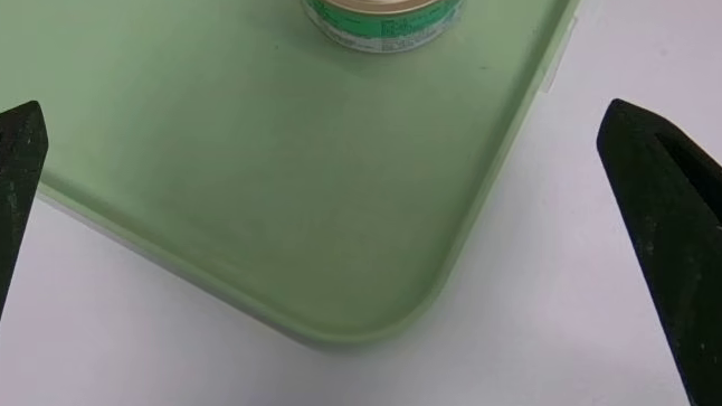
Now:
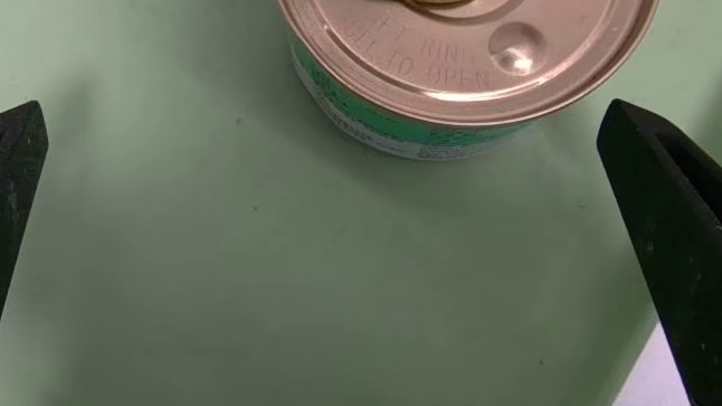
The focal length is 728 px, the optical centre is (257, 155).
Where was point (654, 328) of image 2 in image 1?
[533, 130]
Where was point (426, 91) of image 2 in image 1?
[375, 0]
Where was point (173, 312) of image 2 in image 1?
[251, 158]
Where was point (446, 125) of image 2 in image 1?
[388, 16]
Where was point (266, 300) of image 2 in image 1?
[305, 144]
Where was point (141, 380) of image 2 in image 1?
[237, 198]
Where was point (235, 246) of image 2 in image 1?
[283, 117]
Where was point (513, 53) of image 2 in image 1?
out of view
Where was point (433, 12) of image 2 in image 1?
out of view
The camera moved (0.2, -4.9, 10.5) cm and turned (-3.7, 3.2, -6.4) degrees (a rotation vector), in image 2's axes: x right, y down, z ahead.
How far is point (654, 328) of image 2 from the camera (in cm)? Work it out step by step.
Match in image 1: (533, 130)
Lens distortion: small
Without the rotation = (533, 130) rotated by (3.7, -3.2, 6.4) degrees = (492, 112)
Shift in y = 112 - 328 = -216 px
Pixels from centre = 112 - 155 = -43 px
Depth = (focal length * move down - pixels from centre * move ahead) / shift = (728 * (-4.9) - (-43) * 10.5) / (-216) = (-3567.2 - (-451.5)) / (-216) = -3115.7 / (-216) = 14.4 cm
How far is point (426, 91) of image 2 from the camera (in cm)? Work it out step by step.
Match in image 1: (375, 0)
Lens distortion: small
Without the rotation = (375, 0) rotated by (3.7, -3.2, 6.4) degrees = (354, -36)
Shift in y = -36 - 91 = -127 px
Pixels from centre = -36 - 155 = -191 px
Depth = (focal length * move down - pixels from centre * move ahead) / shift = (728 * (-4.9) - (-191) * 10.5) / (-127) = (-3567.2 - (-2005.5)) / (-127) = -1561.7 / (-127) = 12.3 cm
